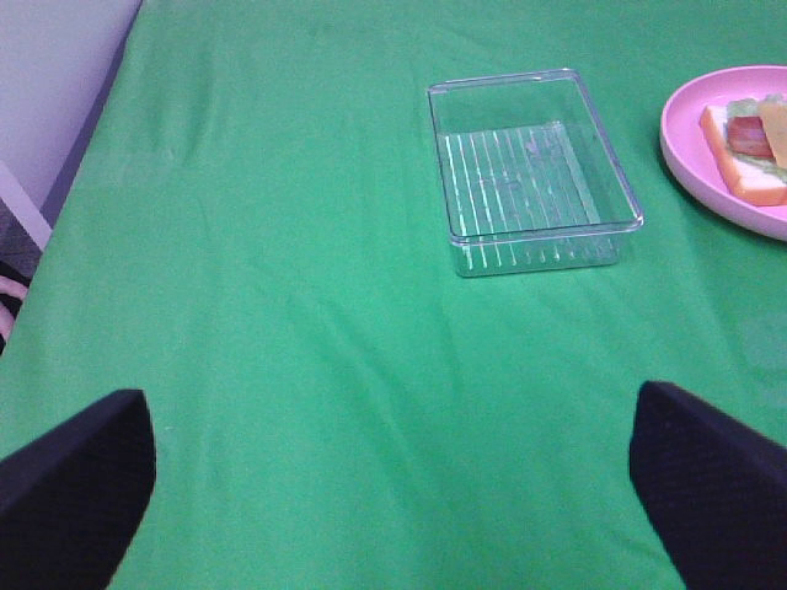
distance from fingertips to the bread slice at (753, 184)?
Approx. 44.7cm.

